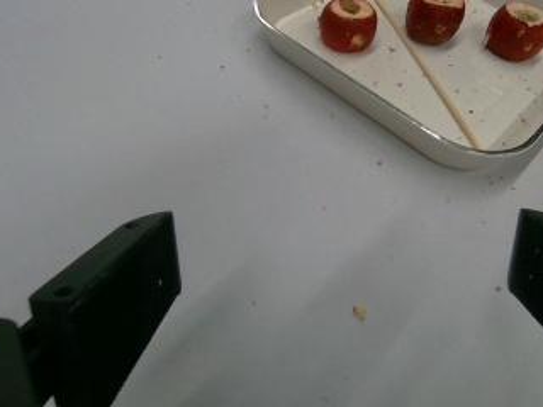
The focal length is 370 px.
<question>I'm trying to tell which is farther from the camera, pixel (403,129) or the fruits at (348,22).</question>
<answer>the fruits at (348,22)</answer>
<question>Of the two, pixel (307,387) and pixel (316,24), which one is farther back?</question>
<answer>pixel (316,24)</answer>
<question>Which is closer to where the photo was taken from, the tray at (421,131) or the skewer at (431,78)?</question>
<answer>the tray</answer>
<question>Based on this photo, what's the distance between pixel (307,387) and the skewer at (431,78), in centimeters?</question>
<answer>about 15 cm</answer>
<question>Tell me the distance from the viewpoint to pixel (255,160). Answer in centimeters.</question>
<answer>about 15 cm</answer>
